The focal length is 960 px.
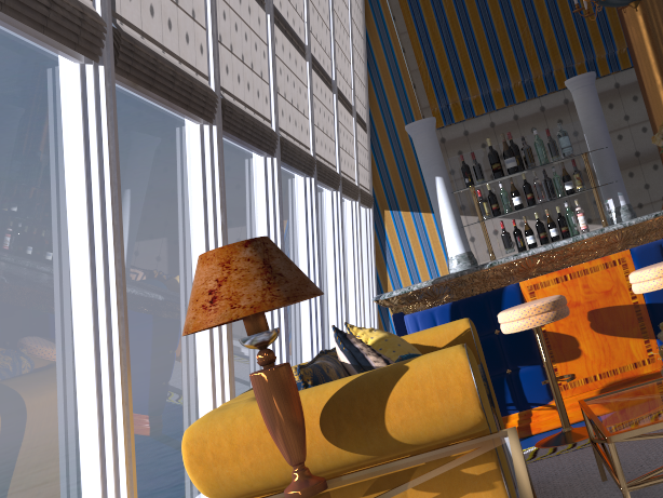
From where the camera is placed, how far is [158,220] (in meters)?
23.2

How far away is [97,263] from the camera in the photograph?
3.52 metres

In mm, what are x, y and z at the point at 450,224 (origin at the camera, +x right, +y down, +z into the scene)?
(868, -180, 6956)

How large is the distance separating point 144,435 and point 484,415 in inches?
785

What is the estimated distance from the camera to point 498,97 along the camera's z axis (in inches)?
481

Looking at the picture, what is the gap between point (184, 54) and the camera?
4.60m

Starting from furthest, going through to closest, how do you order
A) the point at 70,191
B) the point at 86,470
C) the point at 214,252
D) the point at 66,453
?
the point at 66,453
the point at 214,252
the point at 70,191
the point at 86,470

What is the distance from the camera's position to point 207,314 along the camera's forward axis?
274cm

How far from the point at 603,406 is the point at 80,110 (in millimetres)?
2229

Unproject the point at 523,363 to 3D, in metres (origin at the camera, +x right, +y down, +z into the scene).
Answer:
(1.14, 0.68, 5.63)

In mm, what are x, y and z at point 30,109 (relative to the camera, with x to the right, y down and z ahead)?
(-6948, -3203, 22798)

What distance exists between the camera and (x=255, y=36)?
6151 millimetres

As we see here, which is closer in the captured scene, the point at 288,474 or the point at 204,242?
the point at 288,474

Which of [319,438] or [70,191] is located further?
[319,438]

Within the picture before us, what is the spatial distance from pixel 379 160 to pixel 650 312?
709 cm

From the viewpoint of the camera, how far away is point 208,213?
5012 mm

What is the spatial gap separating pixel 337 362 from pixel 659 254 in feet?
9.09

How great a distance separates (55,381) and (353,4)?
12649 millimetres

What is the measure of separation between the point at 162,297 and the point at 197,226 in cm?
1912

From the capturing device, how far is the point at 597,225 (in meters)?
7.05

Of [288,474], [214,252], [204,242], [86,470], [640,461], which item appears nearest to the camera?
[86,470]

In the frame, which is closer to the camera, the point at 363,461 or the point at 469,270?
the point at 363,461

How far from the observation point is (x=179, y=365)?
22772mm
